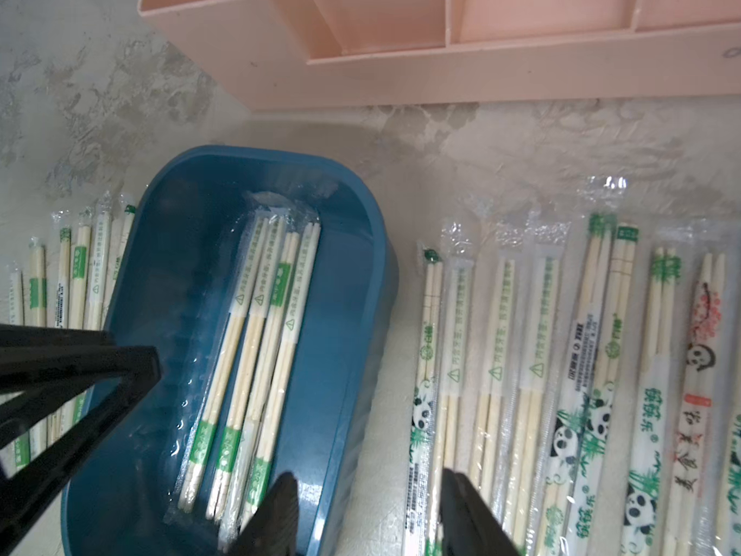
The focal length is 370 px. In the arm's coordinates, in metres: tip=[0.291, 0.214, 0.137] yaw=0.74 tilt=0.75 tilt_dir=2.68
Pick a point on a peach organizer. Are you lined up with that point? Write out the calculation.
Peach organizer: pixel (299, 38)
Where the gripper would land if lowered straight down: (439, 440)
Error right in the image ≈ -0.058 m
Error up in the image ≈ 0.199 m
Image right, in the arm's axes = (cos(yaw), sin(yaw)) = (cos(0.74), sin(0.74)) = (0.738, 0.674)
Image up, in the arm's axes = (-sin(yaw), cos(yaw)) = (-0.674, 0.738)
Move = error right · image right + error up · image up = -0.058 · (0.738, 0.674) + 0.199 · (-0.674, 0.738) = (-0.177, 0.108) m
New position = tip + move = (0.291, 0.214) + (-0.177, 0.108) = (0.114, 0.322) m
Length of the move = √((-0.177)² + 0.108²) = 0.207 m
Lined up (within 0.02 m)? 0.207 ≥ 0.02, so no
